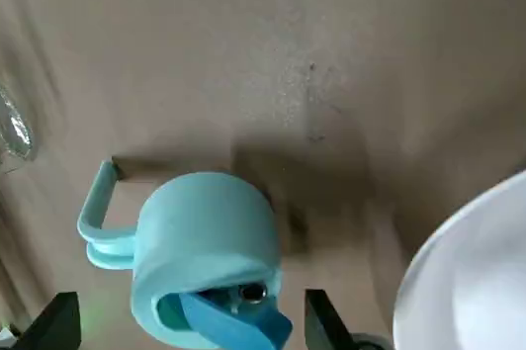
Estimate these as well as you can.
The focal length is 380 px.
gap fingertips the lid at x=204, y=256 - 3 centimetres
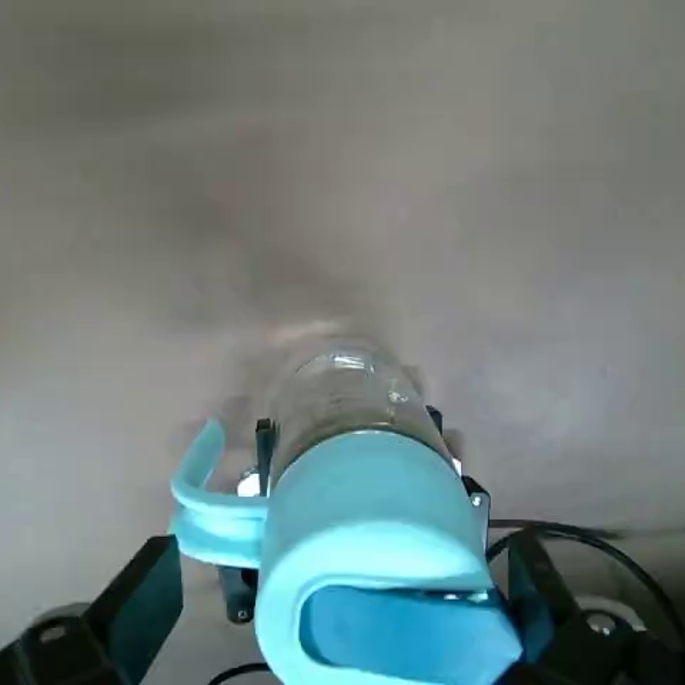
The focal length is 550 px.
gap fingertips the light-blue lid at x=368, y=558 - 3 centimetres
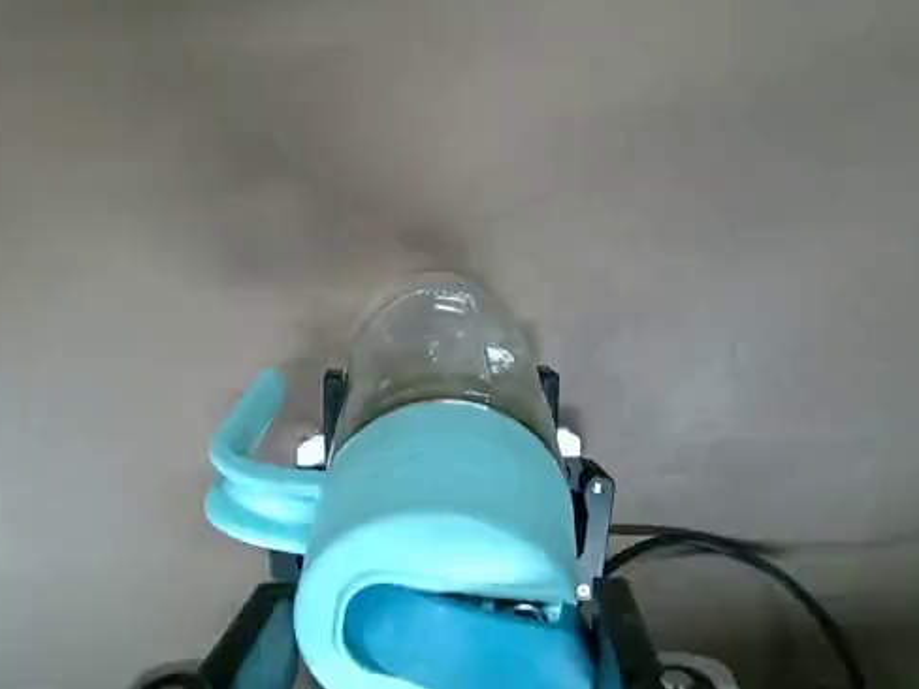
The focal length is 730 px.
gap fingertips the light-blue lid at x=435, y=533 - 3 centimetres
